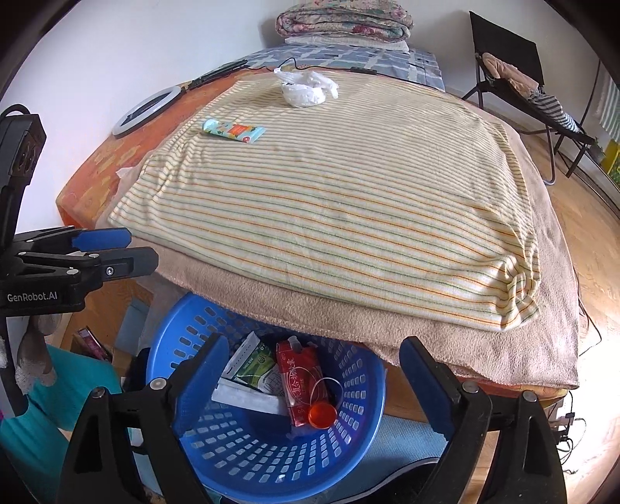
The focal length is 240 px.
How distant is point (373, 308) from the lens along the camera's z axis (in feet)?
0.56

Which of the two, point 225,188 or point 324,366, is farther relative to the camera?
point 324,366

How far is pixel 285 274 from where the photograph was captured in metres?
0.18

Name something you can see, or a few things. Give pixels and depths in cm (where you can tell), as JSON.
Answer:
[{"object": "folding chair", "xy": [510, 46]}, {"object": "orange cap", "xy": [322, 415], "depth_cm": 34.0}, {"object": "white wrapper", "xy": [248, 397], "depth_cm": 33.5}, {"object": "striped blanket", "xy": [329, 202], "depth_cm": 21.7}, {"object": "crumpled white plastic bag", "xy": [306, 89], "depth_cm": 28.2}, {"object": "teal tube-shaped wrapper", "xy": [233, 131], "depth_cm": 28.1}]

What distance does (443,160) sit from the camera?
246 mm

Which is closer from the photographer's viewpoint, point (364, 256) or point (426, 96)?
point (364, 256)

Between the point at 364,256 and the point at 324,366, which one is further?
the point at 324,366

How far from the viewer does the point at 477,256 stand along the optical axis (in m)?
0.18

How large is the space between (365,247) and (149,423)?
0.18 metres

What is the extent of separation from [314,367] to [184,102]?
710 mm

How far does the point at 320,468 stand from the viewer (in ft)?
0.58

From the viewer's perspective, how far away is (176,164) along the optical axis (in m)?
0.27

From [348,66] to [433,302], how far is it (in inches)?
31.16

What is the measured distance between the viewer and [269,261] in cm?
19.2

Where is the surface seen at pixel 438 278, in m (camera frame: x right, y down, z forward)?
(0.102, 0.007, 0.174)

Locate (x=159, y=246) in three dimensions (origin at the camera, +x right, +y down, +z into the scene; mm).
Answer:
(-157, -23, 209)

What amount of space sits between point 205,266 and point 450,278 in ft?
0.68

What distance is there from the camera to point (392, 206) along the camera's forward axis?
20.8 centimetres
